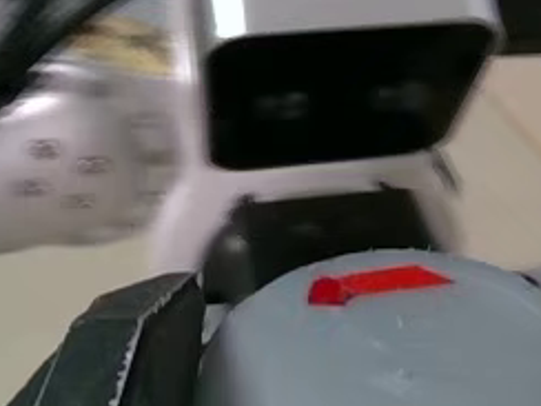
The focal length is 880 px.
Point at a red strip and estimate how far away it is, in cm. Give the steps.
Position in the image: (391, 280)
Opposite edges: (310, 295), (437, 275)
Apparent span = sqrt((437 - 310)^2 + (295 - 275)^2) = 129 px
Actual span: about 1.6 cm
Distance from the camera = focal length * actual span / apparent span = 880 * 1.6 / 129 = 10.9 cm
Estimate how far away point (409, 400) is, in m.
0.091
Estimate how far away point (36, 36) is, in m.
0.177
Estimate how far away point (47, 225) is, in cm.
24.3
